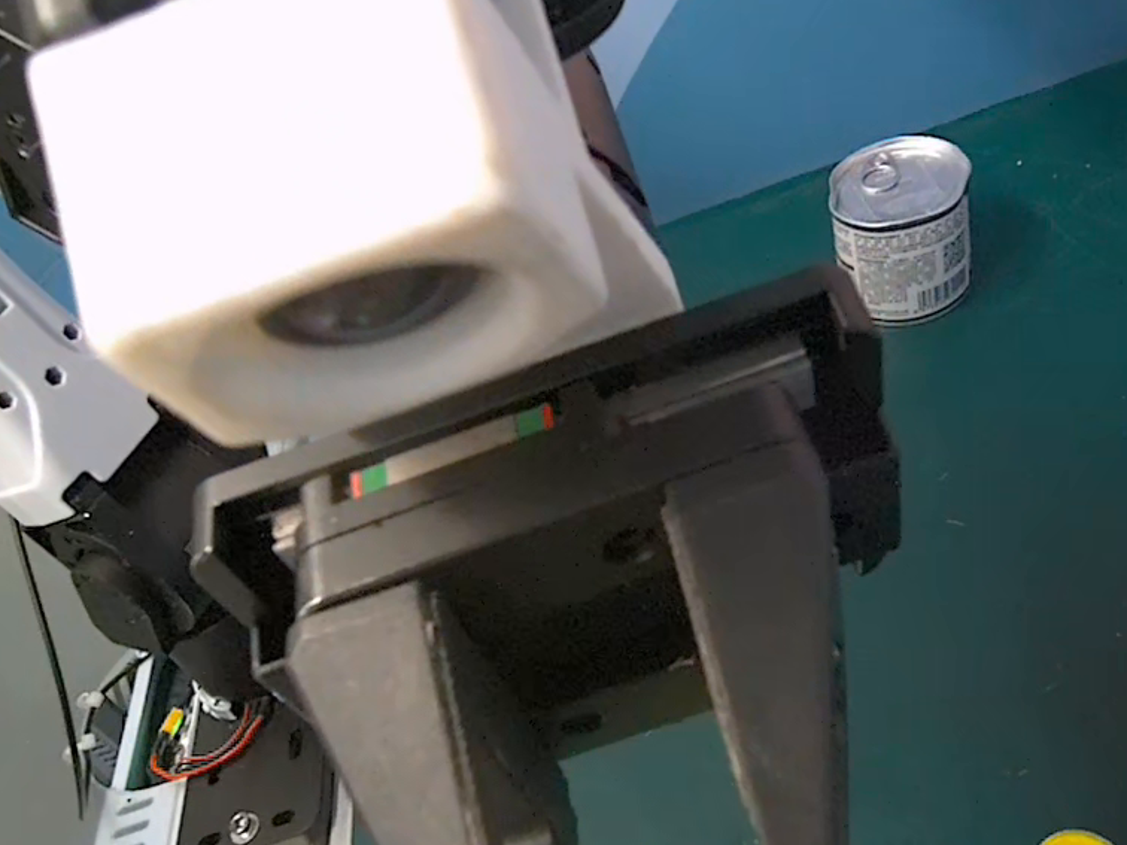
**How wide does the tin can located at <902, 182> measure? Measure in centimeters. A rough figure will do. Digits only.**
7

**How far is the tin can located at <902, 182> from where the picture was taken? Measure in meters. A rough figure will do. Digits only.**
0.55

